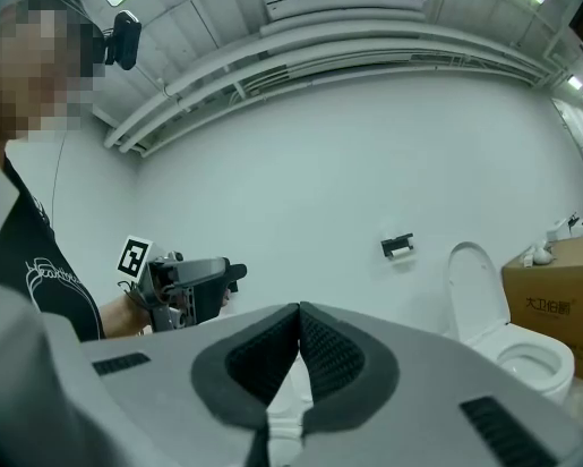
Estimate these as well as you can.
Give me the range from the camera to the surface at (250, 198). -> 116.8cm
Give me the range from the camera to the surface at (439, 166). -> 92.0cm
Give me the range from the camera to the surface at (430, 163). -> 93.7cm
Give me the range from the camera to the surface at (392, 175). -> 98.8cm
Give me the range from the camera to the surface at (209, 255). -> 117.7cm
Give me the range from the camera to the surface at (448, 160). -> 90.7cm
